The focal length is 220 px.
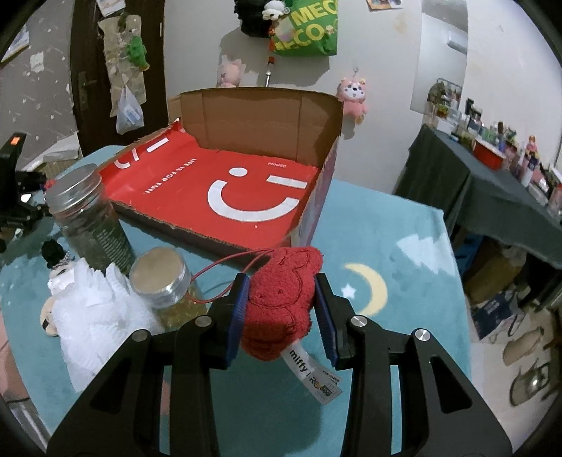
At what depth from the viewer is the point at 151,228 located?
246mm

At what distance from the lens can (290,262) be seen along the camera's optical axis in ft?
0.379

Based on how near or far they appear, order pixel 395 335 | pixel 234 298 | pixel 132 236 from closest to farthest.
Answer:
pixel 395 335
pixel 234 298
pixel 132 236

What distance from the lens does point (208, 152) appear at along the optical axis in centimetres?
43.8

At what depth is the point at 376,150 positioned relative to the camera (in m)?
1.134

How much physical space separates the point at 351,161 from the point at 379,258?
3.743ft

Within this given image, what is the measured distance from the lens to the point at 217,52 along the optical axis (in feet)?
3.471

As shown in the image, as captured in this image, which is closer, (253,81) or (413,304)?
(413,304)

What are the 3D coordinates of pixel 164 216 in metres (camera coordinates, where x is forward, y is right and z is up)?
(0.266, -0.156, 0.011)

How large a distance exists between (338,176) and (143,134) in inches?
57.93

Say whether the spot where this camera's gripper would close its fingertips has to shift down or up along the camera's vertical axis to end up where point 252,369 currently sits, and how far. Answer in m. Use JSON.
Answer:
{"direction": "down", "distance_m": 0.075}

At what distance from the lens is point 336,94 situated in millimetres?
1027

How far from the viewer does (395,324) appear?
16.6cm

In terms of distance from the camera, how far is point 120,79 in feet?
2.889

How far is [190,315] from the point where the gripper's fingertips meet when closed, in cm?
6.7

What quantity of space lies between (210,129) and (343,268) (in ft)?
1.261

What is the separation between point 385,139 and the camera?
3.512 ft

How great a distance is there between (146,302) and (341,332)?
0.111 m

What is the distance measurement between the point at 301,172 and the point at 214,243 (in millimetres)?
233

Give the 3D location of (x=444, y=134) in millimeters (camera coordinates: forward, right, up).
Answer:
(773, 821, 443)

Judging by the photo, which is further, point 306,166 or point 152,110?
point 152,110

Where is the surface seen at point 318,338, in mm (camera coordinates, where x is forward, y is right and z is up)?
(162, 33, -96)

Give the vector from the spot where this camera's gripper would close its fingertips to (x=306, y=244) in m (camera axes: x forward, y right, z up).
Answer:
(0.087, 0.026, 0.016)

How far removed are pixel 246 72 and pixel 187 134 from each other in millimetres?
994

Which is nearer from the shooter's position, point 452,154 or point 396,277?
point 396,277

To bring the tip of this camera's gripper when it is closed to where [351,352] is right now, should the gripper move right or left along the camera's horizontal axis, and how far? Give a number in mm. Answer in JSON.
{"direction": "right", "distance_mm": 24}

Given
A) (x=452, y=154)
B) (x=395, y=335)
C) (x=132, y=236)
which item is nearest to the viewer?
(x=395, y=335)
